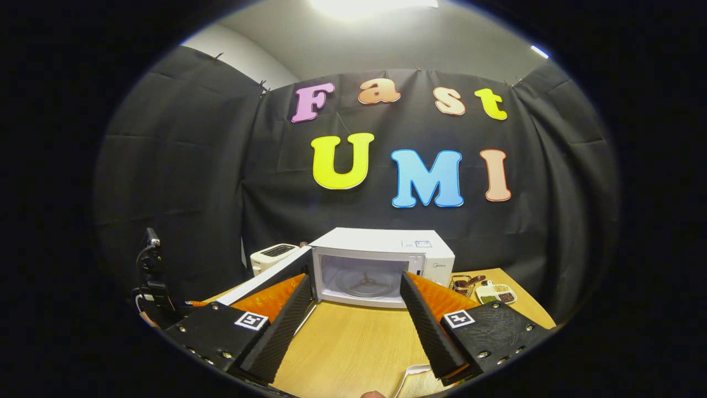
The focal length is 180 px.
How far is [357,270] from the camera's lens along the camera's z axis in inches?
20.99

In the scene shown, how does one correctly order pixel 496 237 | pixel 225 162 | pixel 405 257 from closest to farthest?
1. pixel 405 257
2. pixel 496 237
3. pixel 225 162

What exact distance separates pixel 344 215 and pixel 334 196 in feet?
0.39

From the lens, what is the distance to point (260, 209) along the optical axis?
0.96 m

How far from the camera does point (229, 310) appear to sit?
6.2 centimetres

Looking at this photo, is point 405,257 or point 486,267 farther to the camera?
point 486,267

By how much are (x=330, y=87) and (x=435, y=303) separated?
1205mm

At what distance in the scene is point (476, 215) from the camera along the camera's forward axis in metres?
0.70

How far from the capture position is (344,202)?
0.86 m

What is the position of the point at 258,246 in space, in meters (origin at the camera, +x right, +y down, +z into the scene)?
(-0.596, 0.309, 0.954)

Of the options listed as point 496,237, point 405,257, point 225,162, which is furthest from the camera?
point 225,162

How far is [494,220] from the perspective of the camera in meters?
0.67

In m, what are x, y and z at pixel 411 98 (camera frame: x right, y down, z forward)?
(0.315, -0.656, 0.793)

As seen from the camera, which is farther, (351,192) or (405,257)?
(351,192)

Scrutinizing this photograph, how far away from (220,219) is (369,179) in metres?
1.00

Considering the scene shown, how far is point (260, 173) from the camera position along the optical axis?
3.180ft

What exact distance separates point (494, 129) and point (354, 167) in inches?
32.83

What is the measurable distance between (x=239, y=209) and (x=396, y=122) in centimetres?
112.8

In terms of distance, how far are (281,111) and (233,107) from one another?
0.37 metres

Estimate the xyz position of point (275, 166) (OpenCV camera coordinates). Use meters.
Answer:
(-0.461, -0.239, 0.943)

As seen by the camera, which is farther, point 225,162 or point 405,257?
point 225,162

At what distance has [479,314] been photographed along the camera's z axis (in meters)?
0.06

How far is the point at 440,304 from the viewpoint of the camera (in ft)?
0.29
